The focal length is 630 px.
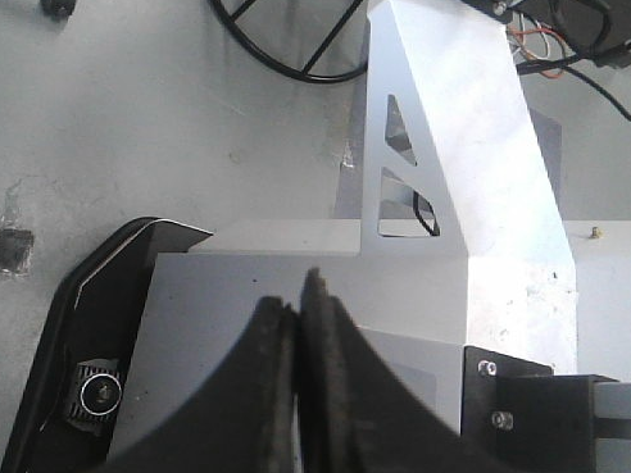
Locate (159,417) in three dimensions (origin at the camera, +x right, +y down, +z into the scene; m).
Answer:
(-0.179, 0.207, 0.736)

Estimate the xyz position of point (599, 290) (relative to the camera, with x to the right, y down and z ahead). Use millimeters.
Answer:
(244, 46, 554)

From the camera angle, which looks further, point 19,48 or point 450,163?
point 19,48

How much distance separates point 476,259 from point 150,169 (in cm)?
73.5

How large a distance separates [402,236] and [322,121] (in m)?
0.812

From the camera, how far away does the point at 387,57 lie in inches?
16.56

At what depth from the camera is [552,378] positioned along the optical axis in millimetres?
324

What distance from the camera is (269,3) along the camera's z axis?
4.283 ft

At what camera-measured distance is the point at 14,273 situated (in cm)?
93.8

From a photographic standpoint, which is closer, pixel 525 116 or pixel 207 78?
pixel 525 116

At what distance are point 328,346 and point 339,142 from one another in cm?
125.4

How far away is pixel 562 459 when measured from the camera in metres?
0.306

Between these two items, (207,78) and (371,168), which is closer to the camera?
(371,168)

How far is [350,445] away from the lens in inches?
2.86

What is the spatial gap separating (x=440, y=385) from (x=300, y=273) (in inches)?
11.40

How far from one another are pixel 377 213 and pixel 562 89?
143.9 centimetres

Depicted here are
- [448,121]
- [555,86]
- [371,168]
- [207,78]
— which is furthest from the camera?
[555,86]

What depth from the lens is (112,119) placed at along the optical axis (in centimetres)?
106.9

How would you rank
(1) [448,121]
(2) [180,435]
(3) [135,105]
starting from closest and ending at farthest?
1. (2) [180,435]
2. (1) [448,121]
3. (3) [135,105]

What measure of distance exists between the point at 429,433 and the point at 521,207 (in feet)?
1.493

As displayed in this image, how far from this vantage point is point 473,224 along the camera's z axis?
48.7 centimetres

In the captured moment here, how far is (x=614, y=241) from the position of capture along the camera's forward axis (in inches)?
22.20

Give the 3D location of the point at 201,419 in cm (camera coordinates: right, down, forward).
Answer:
(-1.4, 2.2, 7.8)
